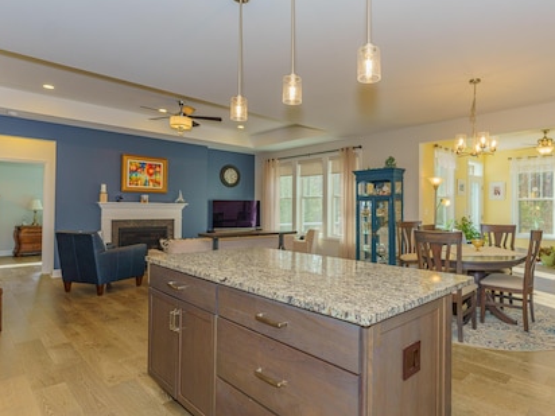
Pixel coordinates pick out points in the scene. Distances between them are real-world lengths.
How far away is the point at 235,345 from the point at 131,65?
10.9ft

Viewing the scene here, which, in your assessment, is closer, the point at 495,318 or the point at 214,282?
the point at 214,282

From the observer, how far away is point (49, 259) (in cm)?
702

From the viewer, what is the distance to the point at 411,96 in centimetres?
432

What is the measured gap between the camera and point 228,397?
5.92ft

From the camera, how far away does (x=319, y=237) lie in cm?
765

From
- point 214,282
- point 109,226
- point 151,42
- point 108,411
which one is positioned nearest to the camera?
point 214,282

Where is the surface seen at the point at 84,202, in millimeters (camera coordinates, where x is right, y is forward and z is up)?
(-3338, 7053, 95)

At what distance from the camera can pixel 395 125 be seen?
594 cm

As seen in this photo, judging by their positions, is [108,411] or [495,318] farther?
[495,318]

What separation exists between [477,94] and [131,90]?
4678 millimetres

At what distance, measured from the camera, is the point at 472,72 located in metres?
3.45

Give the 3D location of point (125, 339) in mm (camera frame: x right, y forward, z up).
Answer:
(-1340, 3565, -1206)

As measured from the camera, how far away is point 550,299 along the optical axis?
428cm

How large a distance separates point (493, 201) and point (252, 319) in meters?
8.23

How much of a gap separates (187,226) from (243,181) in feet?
6.09

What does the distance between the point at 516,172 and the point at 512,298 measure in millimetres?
4836

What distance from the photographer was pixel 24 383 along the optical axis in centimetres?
279

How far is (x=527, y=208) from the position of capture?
7.37m

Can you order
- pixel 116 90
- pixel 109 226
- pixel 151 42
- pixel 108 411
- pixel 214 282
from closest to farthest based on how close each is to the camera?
pixel 214 282
pixel 108 411
pixel 151 42
pixel 116 90
pixel 109 226

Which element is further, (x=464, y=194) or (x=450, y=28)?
(x=464, y=194)

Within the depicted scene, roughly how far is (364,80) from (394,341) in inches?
48.9

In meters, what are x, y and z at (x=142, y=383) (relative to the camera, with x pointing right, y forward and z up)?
(-0.91, 2.71, -1.22)
